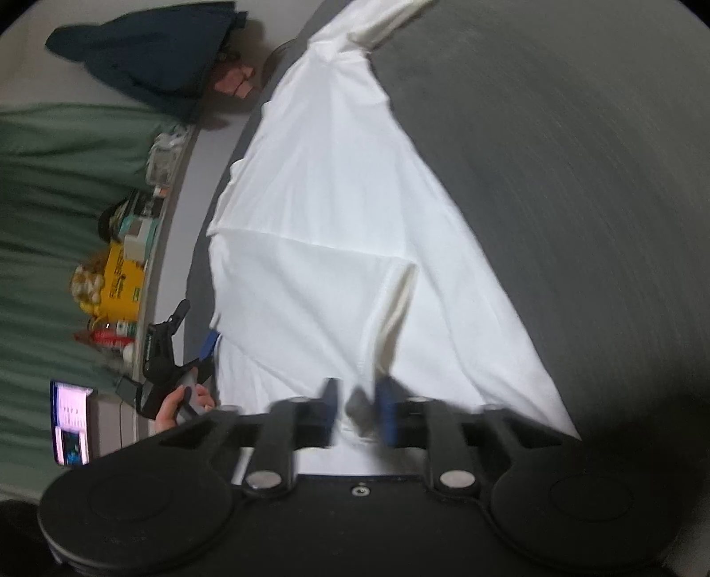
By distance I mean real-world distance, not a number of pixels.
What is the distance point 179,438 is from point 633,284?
0.12 metres

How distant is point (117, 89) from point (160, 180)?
1.646ft

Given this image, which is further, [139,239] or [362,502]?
[139,239]

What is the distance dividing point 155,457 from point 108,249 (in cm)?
157.1

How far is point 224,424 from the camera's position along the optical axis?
7.6 cm

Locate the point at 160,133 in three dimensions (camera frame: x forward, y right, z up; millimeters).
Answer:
(1099, -868, 755)

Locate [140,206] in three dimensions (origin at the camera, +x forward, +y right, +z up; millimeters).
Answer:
(1279, -1052, 486)

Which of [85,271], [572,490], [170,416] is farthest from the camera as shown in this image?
[85,271]

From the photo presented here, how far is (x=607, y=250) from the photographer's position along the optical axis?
0.07 metres

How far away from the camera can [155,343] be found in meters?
0.37

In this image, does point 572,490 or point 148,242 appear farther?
point 148,242

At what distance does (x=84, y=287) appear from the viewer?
100.1 cm

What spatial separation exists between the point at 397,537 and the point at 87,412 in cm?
96.6

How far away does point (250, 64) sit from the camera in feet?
4.18

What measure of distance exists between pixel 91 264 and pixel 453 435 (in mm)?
1553

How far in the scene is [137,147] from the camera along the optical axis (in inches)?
43.12

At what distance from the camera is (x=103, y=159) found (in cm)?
106.3

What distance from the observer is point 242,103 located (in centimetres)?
141.6

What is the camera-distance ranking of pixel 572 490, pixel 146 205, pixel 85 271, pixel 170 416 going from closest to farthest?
1. pixel 572 490
2. pixel 170 416
3. pixel 85 271
4. pixel 146 205

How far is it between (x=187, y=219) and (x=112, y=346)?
0.63 m

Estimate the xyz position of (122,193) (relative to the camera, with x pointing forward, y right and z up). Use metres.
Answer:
(1.284, -1.207, 0.582)

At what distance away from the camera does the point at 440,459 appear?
64 mm
